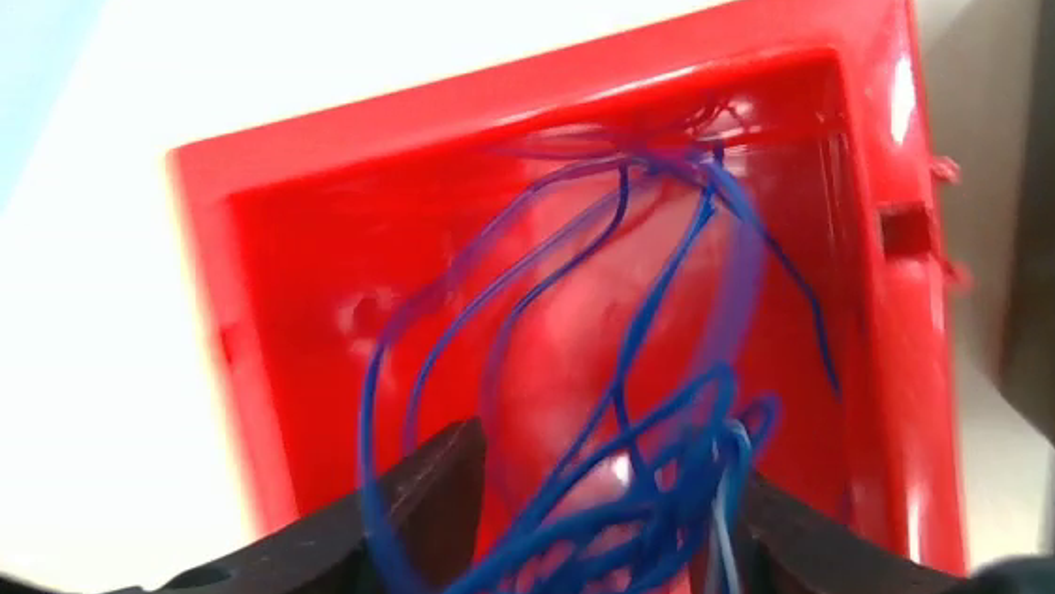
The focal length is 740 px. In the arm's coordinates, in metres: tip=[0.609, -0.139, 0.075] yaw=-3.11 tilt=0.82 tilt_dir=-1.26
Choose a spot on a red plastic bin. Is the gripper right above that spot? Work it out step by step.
Red plastic bin: at (324, 213)
Spot straight below the gripper: (630, 401)
Offset right in the picture ~ -0.048 m
Offset up in the picture ~ 0.045 m
Picture right, in the arm's axes = (cos(yaw), sin(yaw)) = (cos(-3.11), sin(-3.11)) = (-1.000, -0.032)
Picture up, in the arm's axes = (-sin(yaw), cos(yaw)) = (0.032, -1.000)
Move = offset right * picture right + offset up * picture up = -0.048 * (-1.000, -0.032) + 0.045 * (0.032, -1.000) = (0.049, -0.043) m
Goal = tip + move = (0.609, -0.139) + (0.049, -0.043) = (0.658, -0.182) m
Length of the move = sqrt(0.049**2 + (-0.043)**2) = 0.065 m
Lined up (within 0.02 m)? 0.065 >= 0.02, so no
